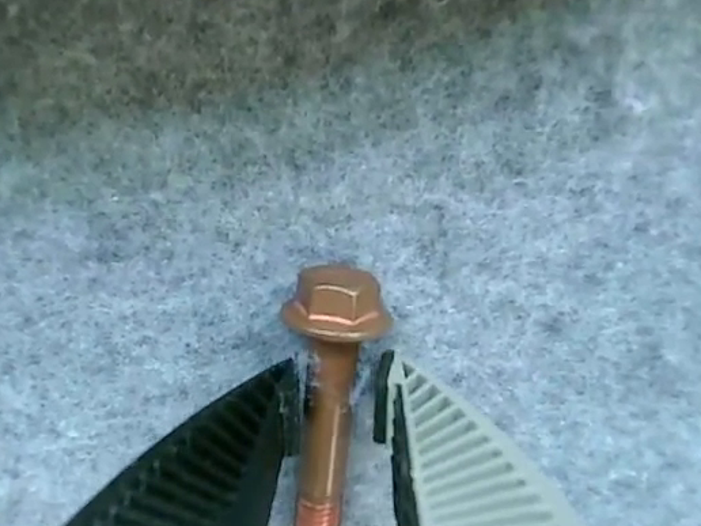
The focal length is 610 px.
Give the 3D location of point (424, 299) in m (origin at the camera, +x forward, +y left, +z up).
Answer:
(0.121, -0.015, -0.007)

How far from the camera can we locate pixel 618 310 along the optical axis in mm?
123

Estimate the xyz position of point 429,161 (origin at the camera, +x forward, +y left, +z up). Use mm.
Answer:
(116, -15, 19)

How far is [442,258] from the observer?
0.12 meters

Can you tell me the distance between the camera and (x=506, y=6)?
11.1 cm

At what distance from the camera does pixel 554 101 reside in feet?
0.38

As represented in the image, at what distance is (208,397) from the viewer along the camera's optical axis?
123mm

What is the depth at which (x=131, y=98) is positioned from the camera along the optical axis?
11.0 centimetres

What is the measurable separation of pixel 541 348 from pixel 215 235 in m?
0.07

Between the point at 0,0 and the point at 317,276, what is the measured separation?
7.3cm

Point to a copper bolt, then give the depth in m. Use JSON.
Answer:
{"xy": [326, 434], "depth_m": 0.115}

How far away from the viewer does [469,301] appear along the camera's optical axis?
0.12 meters

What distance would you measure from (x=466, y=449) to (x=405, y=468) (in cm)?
1.1

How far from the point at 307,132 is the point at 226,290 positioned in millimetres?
34

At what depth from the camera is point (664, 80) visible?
0.12m
